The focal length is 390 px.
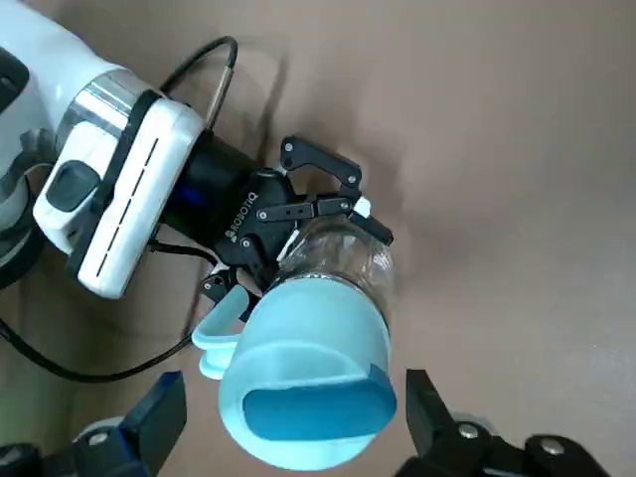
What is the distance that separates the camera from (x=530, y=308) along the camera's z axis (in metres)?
0.315

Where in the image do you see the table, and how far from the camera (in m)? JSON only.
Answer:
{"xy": [497, 120], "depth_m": 0.290}

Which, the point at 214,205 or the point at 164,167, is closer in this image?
the point at 164,167

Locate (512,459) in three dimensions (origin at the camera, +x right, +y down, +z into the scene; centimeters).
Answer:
(4.7, 5.4, 9.3)

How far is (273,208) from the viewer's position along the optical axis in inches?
10.52

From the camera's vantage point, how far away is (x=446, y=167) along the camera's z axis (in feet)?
0.991

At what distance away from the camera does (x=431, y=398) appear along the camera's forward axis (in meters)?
0.114

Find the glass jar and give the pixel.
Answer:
[348,259]

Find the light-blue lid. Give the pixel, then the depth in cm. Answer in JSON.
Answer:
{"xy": [303, 383], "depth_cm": 12.7}

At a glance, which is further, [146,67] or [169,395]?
[146,67]

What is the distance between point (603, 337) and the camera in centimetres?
31.2

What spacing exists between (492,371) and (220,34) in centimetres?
36.0

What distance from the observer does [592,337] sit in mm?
313

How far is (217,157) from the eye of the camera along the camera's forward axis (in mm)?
254

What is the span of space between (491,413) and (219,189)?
29.9 centimetres

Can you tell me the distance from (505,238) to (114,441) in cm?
29.5

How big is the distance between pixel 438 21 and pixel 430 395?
27.2 centimetres

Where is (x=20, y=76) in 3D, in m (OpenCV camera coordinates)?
(-0.172, -0.095, 0.221)

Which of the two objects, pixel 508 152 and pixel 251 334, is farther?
pixel 508 152

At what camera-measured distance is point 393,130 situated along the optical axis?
30.2 cm
